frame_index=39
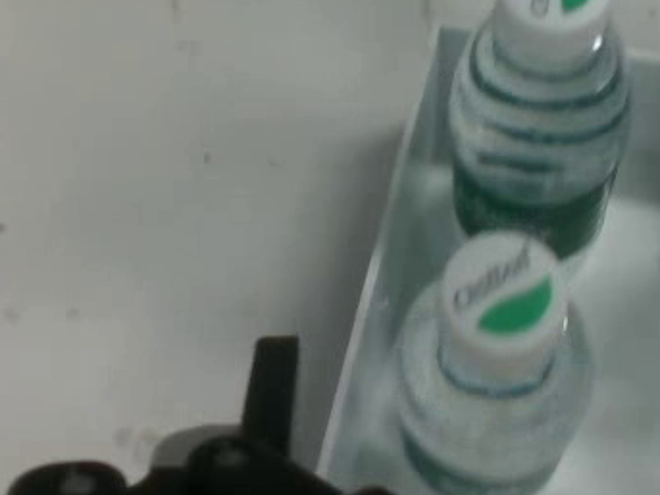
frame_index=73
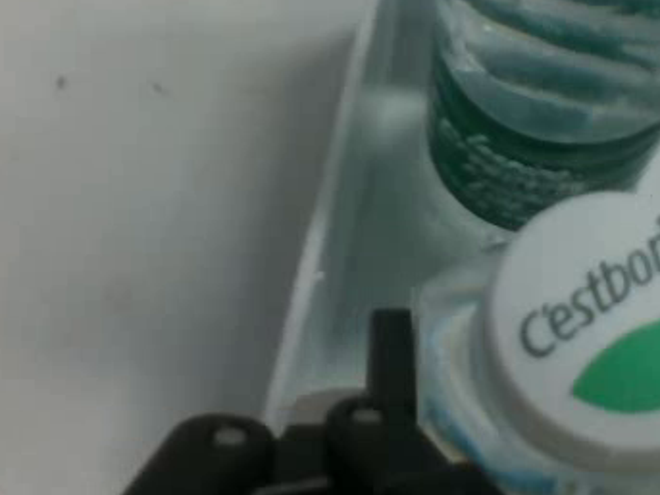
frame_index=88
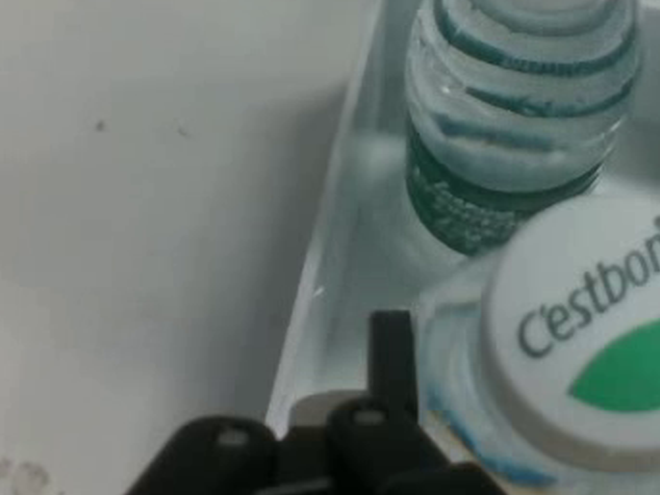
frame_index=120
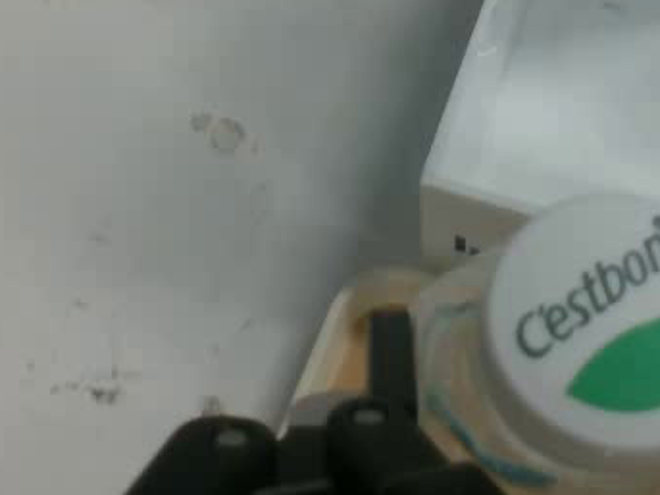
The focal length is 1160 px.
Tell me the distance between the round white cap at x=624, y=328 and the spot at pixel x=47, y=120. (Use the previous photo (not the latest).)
The distance is about 326 mm.
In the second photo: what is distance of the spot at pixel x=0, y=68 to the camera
Approximately 366 mm.
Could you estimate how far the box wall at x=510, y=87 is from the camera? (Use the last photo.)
Close to 403 mm.
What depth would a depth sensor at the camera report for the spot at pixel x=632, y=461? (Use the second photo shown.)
The spot at pixel x=632, y=461 sits about 140 mm away.
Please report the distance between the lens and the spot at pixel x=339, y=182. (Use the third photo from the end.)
The spot at pixel x=339, y=182 sits about 285 mm away.
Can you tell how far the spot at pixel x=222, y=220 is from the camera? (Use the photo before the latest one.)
Looks like 417 mm.
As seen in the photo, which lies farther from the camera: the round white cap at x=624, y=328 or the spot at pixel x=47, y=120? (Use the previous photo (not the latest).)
The spot at pixel x=47, y=120 is deeper.
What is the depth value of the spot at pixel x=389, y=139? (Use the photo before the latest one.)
The camera is 420 mm from the spot at pixel x=389, y=139.
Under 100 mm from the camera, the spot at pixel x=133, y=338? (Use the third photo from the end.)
no
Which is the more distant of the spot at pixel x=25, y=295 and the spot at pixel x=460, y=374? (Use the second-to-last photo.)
That's the spot at pixel x=25, y=295.
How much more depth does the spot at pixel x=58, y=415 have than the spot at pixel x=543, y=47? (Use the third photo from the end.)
112 mm more distance.
